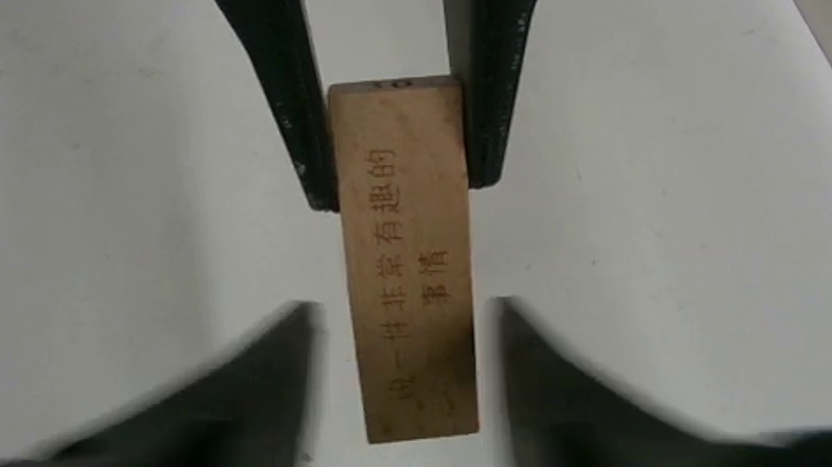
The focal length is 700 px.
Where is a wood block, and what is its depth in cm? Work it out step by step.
Pixel: (397, 129)
Endpoints: (346, 264), (470, 253)
Apparent span = sqrt((470 - 346)^2 + (264 - 253)^2) = 124 px
Actual span ≈ 2.5 cm
Distance = focal length * actual span / apparent span = 700 * 2.5 / 124 = 14.1 cm
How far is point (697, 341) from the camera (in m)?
0.44
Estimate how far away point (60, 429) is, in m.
0.33
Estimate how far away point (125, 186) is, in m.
0.39
